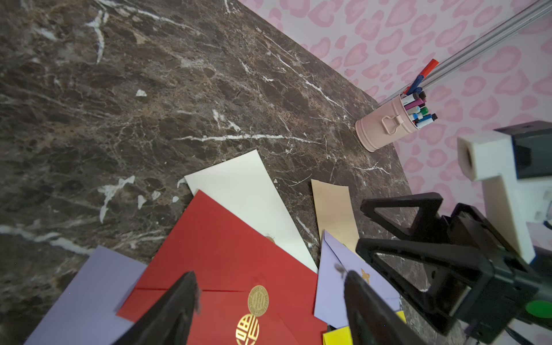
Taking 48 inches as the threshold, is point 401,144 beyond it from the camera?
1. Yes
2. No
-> 2.
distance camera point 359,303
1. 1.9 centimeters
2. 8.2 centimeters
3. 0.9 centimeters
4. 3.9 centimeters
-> 2.
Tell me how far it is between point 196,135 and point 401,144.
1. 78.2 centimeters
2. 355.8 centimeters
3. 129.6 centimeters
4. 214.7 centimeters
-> 1.
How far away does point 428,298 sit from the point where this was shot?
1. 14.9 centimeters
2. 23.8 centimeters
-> 1.
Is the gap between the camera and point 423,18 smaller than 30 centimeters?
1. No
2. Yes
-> 1.
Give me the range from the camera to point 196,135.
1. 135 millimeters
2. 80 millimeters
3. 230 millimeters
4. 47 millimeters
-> 3.
